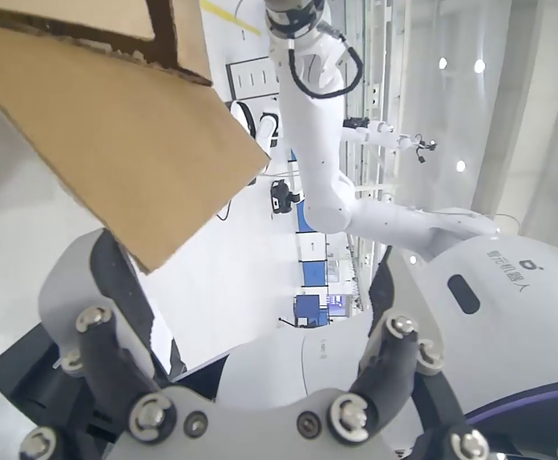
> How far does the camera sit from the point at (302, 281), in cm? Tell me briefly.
The point at (302, 281) sits 742.4 centimetres from the camera.
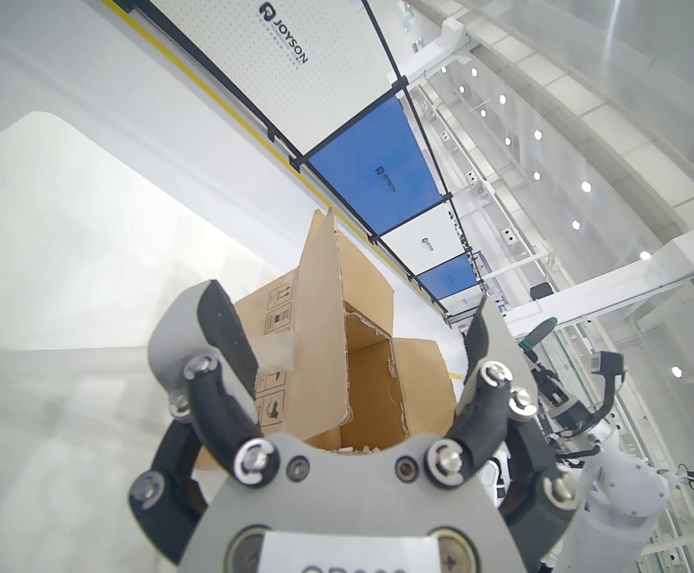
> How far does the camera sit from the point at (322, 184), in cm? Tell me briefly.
The point at (322, 184) sits 271.7 centimetres from the camera.
